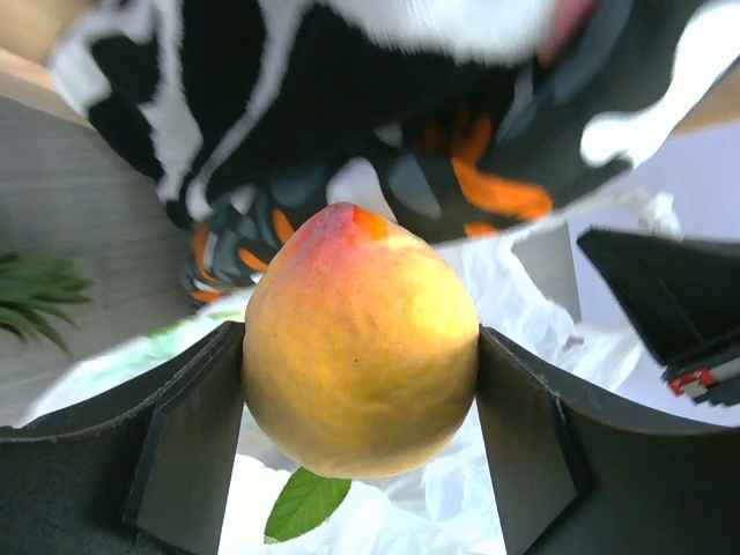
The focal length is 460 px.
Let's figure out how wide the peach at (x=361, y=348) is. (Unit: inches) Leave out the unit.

2.8

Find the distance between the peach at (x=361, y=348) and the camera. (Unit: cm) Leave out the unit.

11.4

